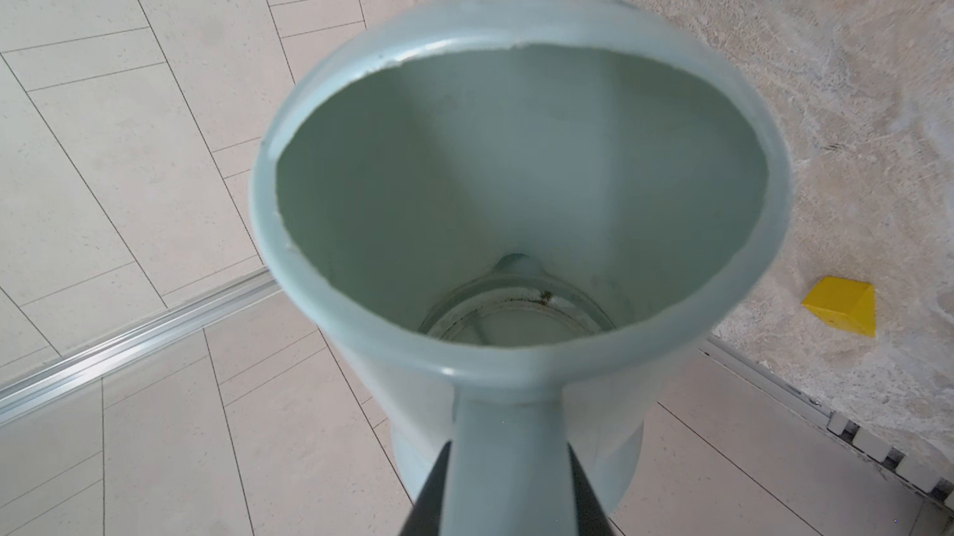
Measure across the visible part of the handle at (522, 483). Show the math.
Physical size ≈ 1.6 cm
Edges: (445, 483), (572, 483)
Apparent size = 572 - 445 = 127 px
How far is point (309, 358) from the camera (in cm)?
54.4
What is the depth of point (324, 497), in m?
0.410
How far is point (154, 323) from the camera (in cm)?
58.8
